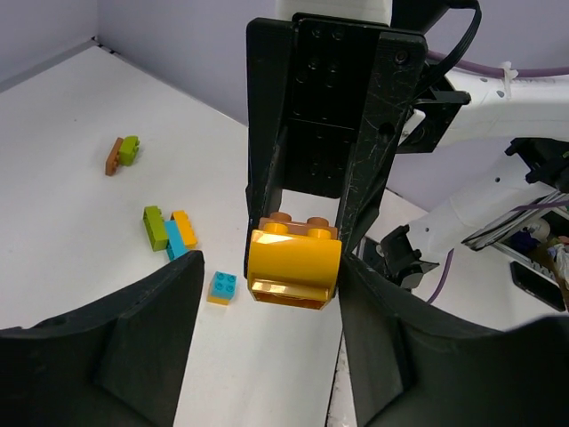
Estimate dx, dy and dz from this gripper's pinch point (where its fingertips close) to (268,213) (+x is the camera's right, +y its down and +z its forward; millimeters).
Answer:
(-1, -19, 15)

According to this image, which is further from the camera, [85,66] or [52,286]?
[85,66]

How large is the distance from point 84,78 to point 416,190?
76.8 cm

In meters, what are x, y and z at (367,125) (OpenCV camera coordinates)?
(0.040, -0.043, 0.159)

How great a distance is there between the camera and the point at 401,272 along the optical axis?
55.6 centimetres

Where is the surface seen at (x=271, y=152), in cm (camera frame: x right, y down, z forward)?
(-0.5, -3.1, 16.5)

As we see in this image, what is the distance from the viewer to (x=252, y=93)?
0.540 feet

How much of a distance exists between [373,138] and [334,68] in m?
0.04

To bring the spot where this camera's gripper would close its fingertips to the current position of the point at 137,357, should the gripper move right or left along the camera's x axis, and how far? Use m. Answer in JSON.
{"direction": "left", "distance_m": 0.029}

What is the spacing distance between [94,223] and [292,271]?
487mm

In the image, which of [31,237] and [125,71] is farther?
[125,71]

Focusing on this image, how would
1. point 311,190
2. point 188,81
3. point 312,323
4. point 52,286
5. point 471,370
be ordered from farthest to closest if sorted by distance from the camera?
point 188,81 > point 312,323 > point 52,286 > point 311,190 > point 471,370

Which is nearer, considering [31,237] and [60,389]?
[60,389]

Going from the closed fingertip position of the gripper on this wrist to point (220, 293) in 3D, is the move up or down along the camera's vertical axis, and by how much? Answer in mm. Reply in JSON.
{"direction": "down", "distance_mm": 88}

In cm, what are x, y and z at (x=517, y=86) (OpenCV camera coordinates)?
(20.8, -11.6, 30.1)

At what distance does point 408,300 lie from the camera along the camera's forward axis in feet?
0.30

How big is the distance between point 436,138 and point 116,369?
291 millimetres

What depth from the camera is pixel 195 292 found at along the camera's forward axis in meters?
0.14

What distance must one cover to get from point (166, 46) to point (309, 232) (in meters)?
0.79

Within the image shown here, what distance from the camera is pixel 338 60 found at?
0.17m

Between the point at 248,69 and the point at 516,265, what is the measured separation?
3.089ft

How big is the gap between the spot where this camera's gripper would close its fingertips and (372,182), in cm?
5.9

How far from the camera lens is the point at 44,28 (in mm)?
637

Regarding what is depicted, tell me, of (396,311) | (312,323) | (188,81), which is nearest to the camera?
(396,311)

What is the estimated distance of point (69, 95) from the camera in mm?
640

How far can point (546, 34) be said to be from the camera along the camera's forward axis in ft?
1.77

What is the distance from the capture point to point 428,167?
799 millimetres
